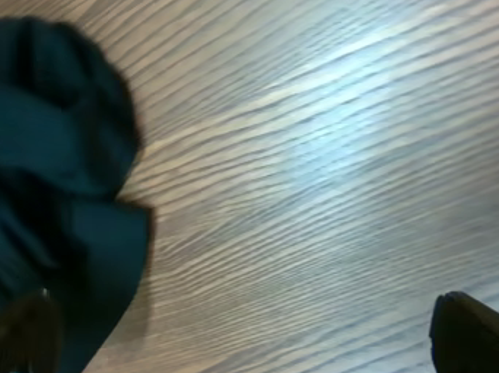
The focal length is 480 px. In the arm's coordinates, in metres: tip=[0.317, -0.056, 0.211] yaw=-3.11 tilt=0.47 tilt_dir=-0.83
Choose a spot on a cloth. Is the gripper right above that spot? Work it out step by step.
Cloth: at (0, 143)
Where the gripper would land: (353, 172)
Offset right in the image: about -0.216 m
Offset up in the image: about 0.016 m
Image right, in the arm's axes = (cos(yaw), sin(yaw)) = (cos(-3.11), sin(-3.11)) = (-1.000, -0.032)
Image up, in the arm's axes = (-sin(yaw), cos(yaw)) = (0.032, -1.000)
Move = offset right * image right + offset up * image up = -0.216 * (-1.000, -0.032) + 0.016 * (0.032, -1.000) = (0.217, -0.009) m
New position = tip + move = (0.317, -0.056) + (0.217, -0.009) = (0.534, -0.065) m
Length of the move = sqrt(0.217^2 + (-0.009)^2) = 0.217 m
Lined up (within 0.02 m)? 0.217 >= 0.02, so no
